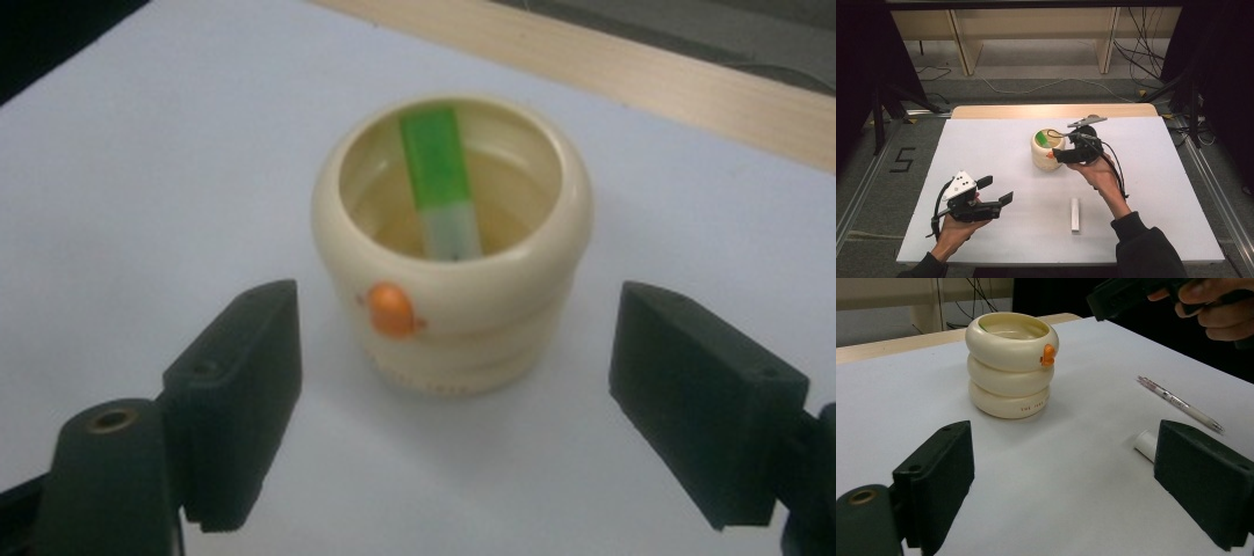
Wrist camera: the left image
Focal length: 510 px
Q: Determine whether the cup at (x=481, y=316) is wider than 4.6cm. Reply YES or NO.
A: YES
Q: camera to the cup at (x=481, y=316) distance pls
A: 17cm
